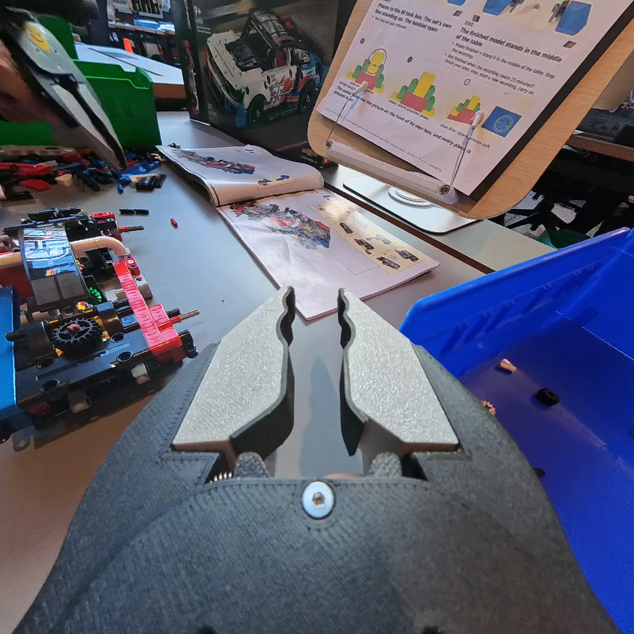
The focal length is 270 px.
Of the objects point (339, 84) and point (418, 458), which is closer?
point (418, 458)

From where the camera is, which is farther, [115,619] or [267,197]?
[267,197]

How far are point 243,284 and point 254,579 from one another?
25.1 cm

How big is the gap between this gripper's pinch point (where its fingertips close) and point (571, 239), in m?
1.878

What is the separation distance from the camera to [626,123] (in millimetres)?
1059

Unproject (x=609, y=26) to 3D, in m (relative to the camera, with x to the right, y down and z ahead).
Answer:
(0.278, -0.275, 0.252)

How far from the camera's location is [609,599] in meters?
0.132

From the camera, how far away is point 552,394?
20.6 centimetres

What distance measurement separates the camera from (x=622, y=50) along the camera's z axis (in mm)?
250

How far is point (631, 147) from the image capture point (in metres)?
0.987

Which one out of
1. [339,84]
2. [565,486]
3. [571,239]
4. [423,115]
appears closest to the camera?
[565,486]

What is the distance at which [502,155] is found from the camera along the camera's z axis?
0.302m

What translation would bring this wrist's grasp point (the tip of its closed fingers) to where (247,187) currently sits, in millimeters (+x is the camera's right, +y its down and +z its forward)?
(-101, -175, 235)

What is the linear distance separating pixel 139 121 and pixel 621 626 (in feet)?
2.534

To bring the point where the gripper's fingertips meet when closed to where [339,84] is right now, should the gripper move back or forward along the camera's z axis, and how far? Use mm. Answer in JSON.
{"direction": "forward", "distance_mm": 250}

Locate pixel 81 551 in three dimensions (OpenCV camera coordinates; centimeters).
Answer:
(-4.1, 4.1, 4.6)

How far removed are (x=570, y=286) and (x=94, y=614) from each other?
318 mm

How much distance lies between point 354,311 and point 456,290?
0.181 ft

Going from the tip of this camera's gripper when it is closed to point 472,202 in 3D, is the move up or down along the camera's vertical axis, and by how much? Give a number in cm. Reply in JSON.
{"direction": "up", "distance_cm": 12.5}

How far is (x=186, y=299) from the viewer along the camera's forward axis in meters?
0.248

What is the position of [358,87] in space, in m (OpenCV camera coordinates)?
(0.059, -0.332, 0.385)

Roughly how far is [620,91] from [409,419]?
176.3 cm

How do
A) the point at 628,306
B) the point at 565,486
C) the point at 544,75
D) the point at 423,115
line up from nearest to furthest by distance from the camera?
the point at 565,486 < the point at 628,306 < the point at 544,75 < the point at 423,115

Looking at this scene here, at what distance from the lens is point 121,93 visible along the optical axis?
44.5 centimetres

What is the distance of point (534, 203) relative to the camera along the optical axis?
2.093 m

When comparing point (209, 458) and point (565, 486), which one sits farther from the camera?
point (565, 486)

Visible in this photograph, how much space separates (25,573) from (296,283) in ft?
0.801
